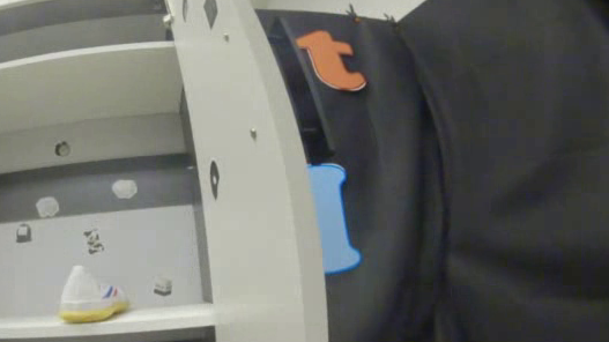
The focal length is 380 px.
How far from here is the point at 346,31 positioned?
127.5 cm

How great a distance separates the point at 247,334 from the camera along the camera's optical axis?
0.28m

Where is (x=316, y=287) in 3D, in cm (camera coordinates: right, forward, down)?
(0.9, 19.7, 7.0)

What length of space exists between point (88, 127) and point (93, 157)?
3.29 inches

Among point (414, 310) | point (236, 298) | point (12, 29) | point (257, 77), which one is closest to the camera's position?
point (257, 77)

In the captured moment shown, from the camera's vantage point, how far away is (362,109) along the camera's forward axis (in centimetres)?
113.2

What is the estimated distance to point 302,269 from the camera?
198 millimetres

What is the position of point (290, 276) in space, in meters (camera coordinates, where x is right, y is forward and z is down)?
(-0.006, 0.207, 0.068)

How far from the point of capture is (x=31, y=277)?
535mm

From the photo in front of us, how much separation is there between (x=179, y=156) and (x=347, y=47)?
0.80 metres

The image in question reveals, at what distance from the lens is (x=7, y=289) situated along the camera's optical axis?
50.5 centimetres

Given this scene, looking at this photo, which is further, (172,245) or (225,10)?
(172,245)

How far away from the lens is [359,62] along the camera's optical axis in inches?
48.05

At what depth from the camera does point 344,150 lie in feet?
3.46

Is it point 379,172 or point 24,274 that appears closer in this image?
point 24,274

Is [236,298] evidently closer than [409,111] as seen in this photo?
Yes

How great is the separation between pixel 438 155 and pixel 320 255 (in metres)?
1.07

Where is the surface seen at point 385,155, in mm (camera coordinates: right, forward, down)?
(246, 1100, -62)

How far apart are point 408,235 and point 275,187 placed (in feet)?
2.85

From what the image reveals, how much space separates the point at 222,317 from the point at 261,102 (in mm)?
263

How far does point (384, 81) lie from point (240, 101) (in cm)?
103.0

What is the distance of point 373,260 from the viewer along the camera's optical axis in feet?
3.18

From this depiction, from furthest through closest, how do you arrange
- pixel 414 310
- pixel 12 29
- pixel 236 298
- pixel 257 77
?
pixel 414 310 > pixel 12 29 > pixel 236 298 > pixel 257 77
